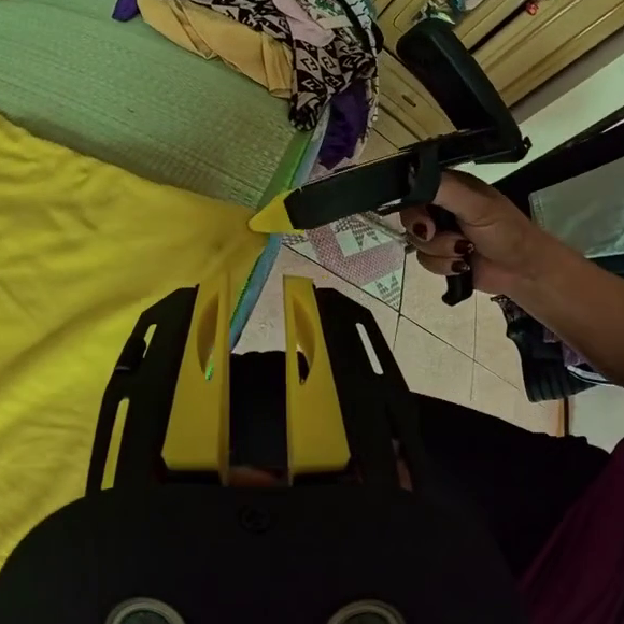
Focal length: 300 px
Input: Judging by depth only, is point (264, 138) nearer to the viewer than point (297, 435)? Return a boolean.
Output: false
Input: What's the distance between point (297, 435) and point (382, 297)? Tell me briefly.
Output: Taking depth into account, point (297, 435) and point (382, 297) are 139.6 cm apart.
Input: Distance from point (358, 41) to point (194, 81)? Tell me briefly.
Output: Point (358, 41) lies at a distance from point (194, 81) of about 36.8 cm.
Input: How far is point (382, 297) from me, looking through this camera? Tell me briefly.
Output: The estimated depth of point (382, 297) from the camera is 142.1 cm.
